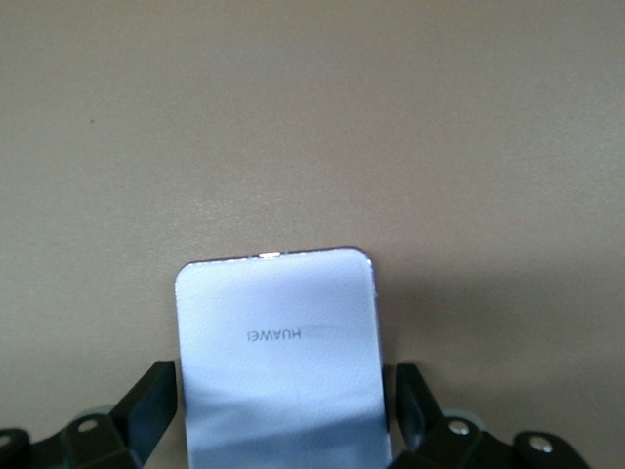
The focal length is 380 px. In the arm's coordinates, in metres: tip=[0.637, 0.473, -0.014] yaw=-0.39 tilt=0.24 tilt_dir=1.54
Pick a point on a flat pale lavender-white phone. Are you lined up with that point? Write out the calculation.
Flat pale lavender-white phone: pixel (280, 362)
Going straight down, the gripper lands at: (290, 373)
Gap right in the picture ~ 0.001 m
Gap up in the picture ~ 0.010 m
Picture right, in the arm's axes = (cos(yaw), sin(yaw)) = (cos(-0.39), sin(-0.39)) = (0.925, -0.380)
Picture up, in the arm's axes = (-sin(yaw), cos(yaw)) = (0.380, 0.925)
Move = gap right * picture right + gap up * picture up = 0.001 * (0.925, -0.380) + 0.010 * (0.380, 0.925) = (0.005, 0.009) m
Goal = tip + move = (0.637, 0.473) + (0.005, 0.009) = (0.642, 0.482) m
Distance to move = sqrt(0.005**2 + 0.009**2) = 0.010 m
Lined up (within 0.02 m)? 0.010 < 0.02, so yes
